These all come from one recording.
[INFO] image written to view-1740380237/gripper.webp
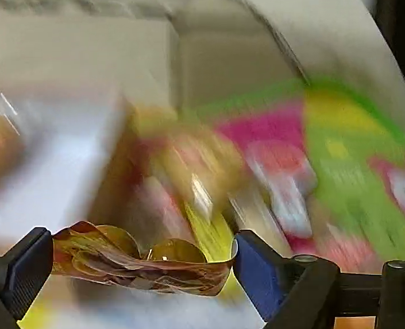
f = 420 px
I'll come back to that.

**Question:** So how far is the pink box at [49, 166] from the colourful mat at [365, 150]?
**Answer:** 33.5 cm

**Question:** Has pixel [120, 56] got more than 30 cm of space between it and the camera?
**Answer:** yes

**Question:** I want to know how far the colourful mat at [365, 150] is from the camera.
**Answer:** 45.5 cm

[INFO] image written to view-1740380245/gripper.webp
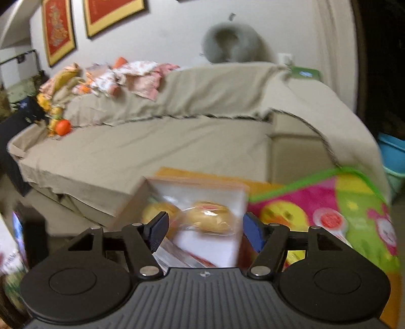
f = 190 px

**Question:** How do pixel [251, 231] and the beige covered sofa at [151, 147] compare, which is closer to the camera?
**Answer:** pixel [251, 231]

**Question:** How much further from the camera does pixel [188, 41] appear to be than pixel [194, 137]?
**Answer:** 22.6 cm

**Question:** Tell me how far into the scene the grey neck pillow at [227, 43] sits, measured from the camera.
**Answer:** 88.5 cm

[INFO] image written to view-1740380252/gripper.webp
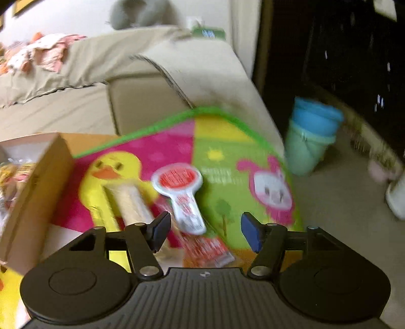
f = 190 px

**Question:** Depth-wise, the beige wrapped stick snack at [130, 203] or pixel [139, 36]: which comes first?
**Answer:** the beige wrapped stick snack at [130, 203]

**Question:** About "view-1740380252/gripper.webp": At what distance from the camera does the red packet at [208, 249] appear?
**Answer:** 16.7 cm

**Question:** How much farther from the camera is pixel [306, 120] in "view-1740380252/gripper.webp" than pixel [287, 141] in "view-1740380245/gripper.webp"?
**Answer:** 49.3 cm

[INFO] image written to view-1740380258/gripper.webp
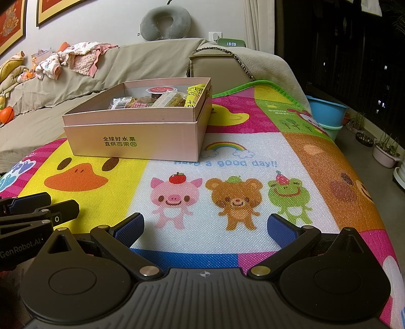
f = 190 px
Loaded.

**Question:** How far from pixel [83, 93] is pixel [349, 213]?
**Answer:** 134.9 cm

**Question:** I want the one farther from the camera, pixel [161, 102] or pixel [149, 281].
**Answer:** pixel [161, 102]

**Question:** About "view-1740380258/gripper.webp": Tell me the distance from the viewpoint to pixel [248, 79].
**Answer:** 41.9 cm

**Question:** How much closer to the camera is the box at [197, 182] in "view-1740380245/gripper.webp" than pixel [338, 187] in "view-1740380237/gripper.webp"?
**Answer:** 8.7 cm

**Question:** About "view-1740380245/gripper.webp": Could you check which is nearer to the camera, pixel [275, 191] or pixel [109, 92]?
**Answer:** pixel [275, 191]

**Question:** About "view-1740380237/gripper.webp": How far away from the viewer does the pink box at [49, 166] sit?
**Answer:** 39.8 cm

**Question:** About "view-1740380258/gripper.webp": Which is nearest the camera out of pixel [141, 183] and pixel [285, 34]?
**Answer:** pixel [141, 183]

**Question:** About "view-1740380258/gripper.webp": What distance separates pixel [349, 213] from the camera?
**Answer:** 14.6 cm

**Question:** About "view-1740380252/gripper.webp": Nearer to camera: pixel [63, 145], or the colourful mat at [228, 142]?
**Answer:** pixel [63, 145]

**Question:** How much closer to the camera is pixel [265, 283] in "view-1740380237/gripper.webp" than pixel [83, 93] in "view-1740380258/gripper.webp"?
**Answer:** 86.0 cm

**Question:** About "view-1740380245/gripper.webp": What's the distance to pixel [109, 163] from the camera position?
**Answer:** 72.2 cm

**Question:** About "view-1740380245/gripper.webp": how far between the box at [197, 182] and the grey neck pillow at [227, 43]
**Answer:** 94.4 cm

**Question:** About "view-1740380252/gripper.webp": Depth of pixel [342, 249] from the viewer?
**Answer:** 5.8 cm

